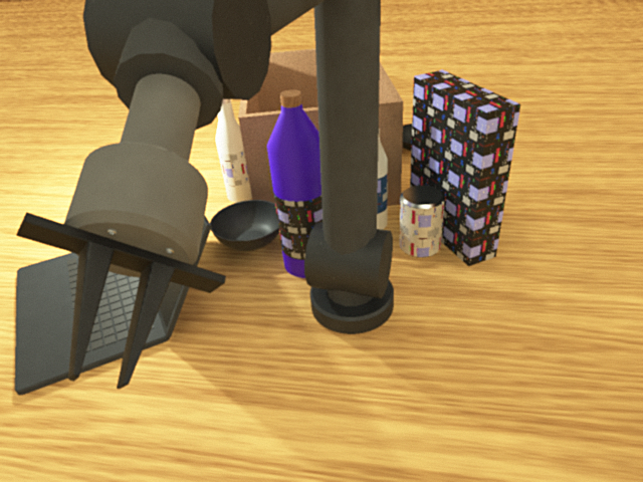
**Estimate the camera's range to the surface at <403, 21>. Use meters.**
Approx. 2.300 meters.

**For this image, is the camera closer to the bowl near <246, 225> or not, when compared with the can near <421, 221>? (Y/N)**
N.

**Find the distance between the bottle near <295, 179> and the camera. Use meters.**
Approx. 0.770 meters.

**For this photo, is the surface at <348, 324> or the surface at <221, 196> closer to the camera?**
The surface at <348, 324>.

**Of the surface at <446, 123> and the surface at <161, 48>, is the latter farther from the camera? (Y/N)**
N.

